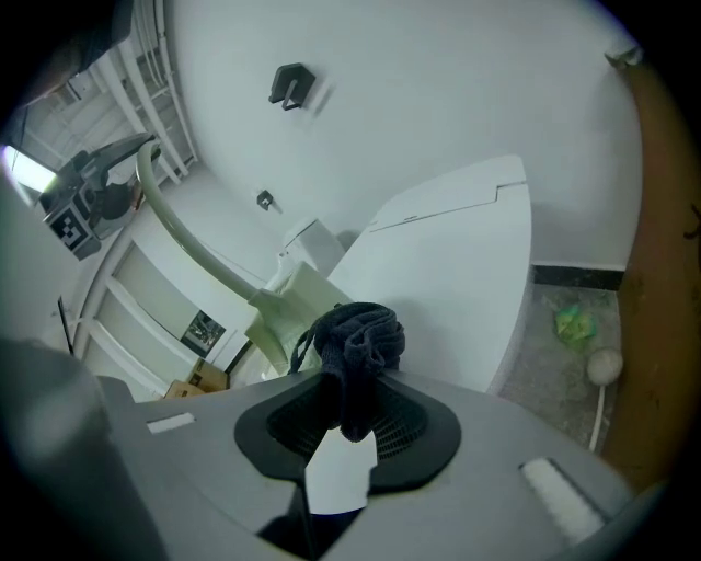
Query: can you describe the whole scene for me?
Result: it's a fisheye view of a bathroom-like setup with plain pale walls, a white toilet and a grey floor. a gripper in the foreground is holding something dark and bunched up, and a second gripper on the left is by a long, curved pale green handle. there are cardboard boxes in the background on the left and a brown surface along the right side.
Query: Please determine whether the cloth at [357, 340] is closer to the camera than the surface at [267, 347]. True or false?
Result: True
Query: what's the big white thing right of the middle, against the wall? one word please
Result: toilet
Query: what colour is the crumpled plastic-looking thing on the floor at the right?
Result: green
